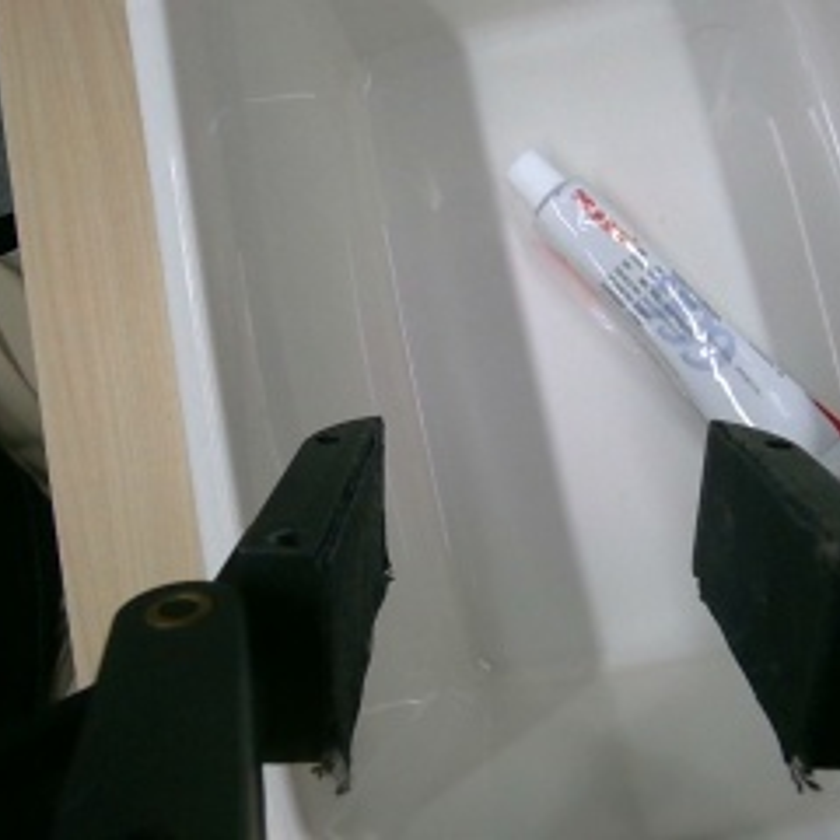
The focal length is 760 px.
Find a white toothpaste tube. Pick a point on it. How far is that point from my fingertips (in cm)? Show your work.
Where the fingertips would meet: pixel (528, 464), depth ~ 11.2 cm
White toothpaste tube: pixel (680, 323), depth ~ 22.8 cm
Forward = object depth - fingertip depth = 22.8 - 11.2 = 11.6 cm
Right of the fingertips ~ 5.5 cm
Down from the fingertips ~ -3.5 cm
Distance = sqrt(forward**2 + right**2 + down**2) = sqrt(11.6**2 + 5.5**2 + (-3.5)**2) = 13.3 cm
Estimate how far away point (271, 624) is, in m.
0.073
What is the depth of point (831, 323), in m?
0.236
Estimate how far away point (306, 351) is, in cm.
26.1
